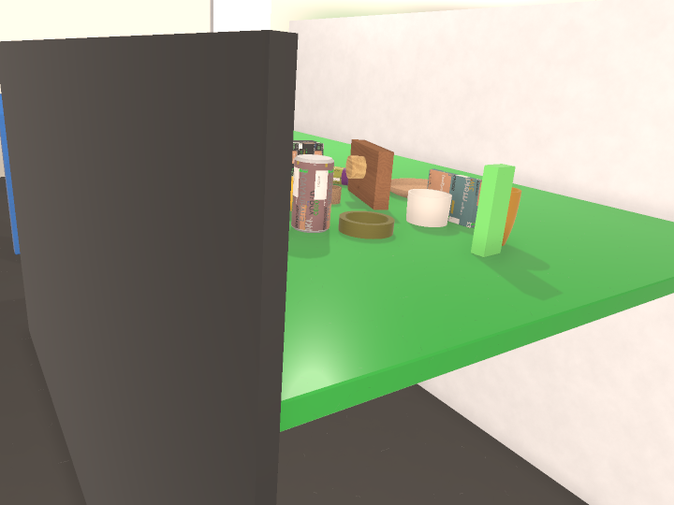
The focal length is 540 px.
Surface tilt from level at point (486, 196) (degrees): 90°
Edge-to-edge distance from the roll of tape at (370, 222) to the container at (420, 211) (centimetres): 6.7 cm
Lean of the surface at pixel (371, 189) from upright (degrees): 1°
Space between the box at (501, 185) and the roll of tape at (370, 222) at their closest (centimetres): 13.7 cm
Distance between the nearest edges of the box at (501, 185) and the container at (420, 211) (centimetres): 13.1 cm
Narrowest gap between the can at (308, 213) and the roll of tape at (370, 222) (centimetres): 1.5 cm
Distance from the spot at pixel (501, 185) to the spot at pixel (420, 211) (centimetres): 20.0 cm
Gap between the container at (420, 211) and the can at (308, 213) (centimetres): 16.6 cm
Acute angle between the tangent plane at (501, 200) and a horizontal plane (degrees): 90°
